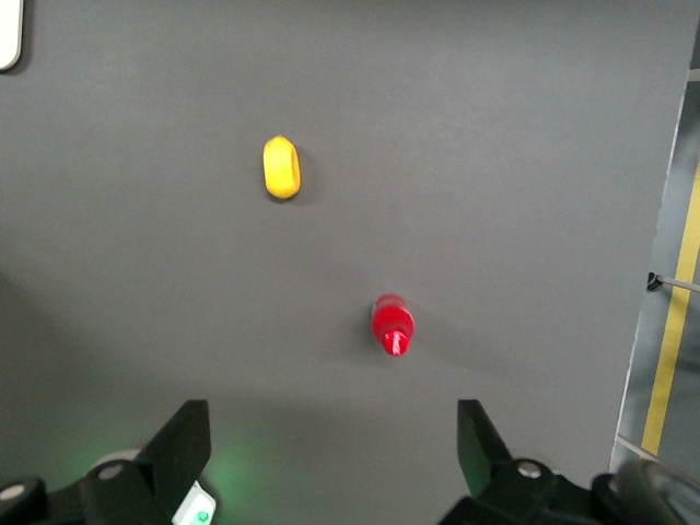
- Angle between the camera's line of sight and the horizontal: 86 degrees
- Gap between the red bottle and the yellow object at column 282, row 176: 18.0 centimeters
